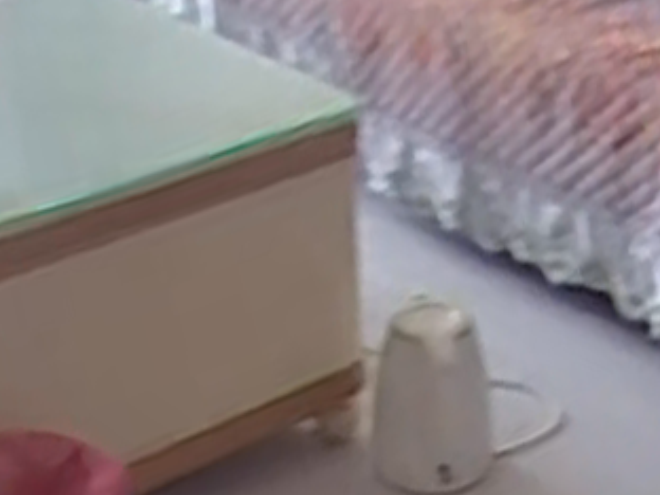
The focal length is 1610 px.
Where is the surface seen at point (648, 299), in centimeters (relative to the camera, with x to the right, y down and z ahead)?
(46.2, 7.5, 230.7)

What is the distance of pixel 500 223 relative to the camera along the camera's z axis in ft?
8.472

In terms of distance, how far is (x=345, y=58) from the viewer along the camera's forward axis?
2.730 metres

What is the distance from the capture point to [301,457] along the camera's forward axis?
7.137 feet

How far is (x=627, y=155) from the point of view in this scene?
2.298m

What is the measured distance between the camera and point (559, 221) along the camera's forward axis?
244.1 centimetres

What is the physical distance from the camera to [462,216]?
2.662 m

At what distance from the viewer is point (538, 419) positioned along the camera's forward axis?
2.219m

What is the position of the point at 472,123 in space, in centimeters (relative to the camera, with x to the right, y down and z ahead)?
(23.1, -20.0, 260.0)

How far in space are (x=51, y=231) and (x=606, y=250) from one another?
3.004 ft

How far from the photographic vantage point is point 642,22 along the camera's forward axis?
2466mm

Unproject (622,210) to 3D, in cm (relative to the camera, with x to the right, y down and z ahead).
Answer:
(42.6, -5.5, 232.0)

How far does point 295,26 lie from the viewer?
111.61 inches
